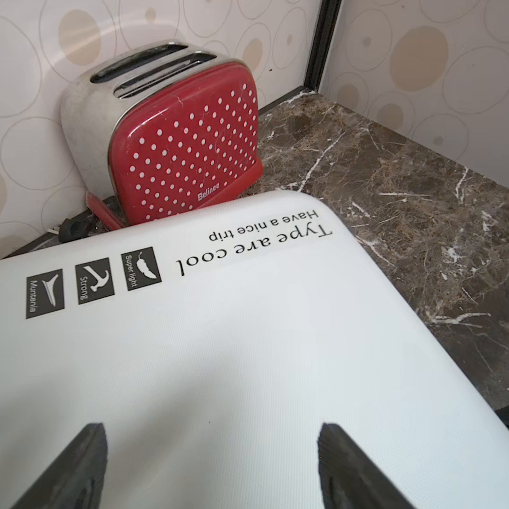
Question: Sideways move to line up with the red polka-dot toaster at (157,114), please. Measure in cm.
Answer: left 6.2

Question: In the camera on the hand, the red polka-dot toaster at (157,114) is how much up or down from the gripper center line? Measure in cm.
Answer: up 7.8

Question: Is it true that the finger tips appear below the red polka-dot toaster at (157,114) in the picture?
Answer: yes

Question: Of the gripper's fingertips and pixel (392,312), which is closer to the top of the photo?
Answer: pixel (392,312)

